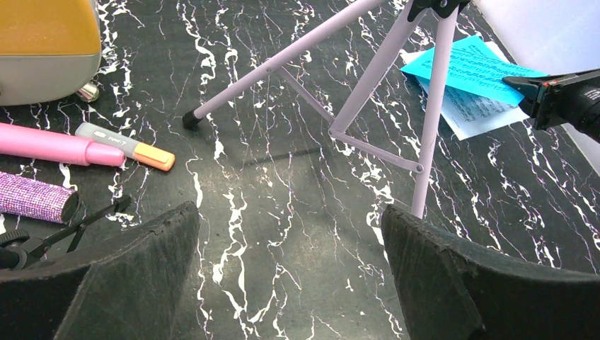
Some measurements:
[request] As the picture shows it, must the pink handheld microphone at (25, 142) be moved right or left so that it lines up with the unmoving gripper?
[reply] right
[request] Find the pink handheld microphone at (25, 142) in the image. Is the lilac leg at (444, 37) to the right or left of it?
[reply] right
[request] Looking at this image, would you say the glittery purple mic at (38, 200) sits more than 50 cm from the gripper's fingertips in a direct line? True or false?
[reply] false
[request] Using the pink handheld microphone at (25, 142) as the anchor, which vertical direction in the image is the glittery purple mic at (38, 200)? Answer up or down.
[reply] down
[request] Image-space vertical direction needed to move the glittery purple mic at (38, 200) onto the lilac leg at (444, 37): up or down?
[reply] up
